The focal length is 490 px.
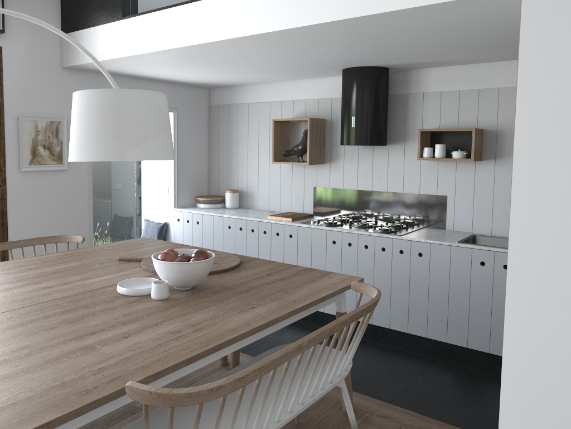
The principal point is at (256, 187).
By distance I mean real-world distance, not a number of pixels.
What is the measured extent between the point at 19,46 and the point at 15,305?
274 cm

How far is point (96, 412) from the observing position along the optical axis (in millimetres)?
1469

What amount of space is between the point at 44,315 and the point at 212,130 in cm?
406

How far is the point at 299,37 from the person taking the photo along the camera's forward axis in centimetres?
312

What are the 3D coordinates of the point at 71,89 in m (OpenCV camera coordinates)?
(-1.70, -0.90, 4.51)

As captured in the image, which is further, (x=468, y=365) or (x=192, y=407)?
(x=468, y=365)

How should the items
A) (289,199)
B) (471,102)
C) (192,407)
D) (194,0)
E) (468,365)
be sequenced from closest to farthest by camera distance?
(192,407)
(194,0)
(468,365)
(471,102)
(289,199)

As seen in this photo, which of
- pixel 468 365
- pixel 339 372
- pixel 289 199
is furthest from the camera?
pixel 289 199

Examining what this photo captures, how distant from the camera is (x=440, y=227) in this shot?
430 cm

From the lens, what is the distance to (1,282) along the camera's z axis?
2538mm

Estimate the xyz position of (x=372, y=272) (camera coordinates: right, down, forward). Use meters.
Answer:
(0.97, 0.71, 4.11)

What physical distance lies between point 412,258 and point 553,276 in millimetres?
3444

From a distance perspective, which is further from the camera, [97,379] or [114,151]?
[114,151]

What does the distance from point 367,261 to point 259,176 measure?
1807 mm

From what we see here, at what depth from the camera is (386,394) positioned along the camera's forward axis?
321 cm

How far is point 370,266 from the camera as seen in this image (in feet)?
13.5

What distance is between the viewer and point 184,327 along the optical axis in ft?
6.35

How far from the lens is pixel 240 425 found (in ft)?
5.83

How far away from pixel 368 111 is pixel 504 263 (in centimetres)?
162

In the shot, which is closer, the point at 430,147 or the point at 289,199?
the point at 430,147

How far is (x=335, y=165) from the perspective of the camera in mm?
4913

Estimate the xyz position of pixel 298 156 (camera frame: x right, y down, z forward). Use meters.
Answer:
(0.42, -0.32, 4.98)

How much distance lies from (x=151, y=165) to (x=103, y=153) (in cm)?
389
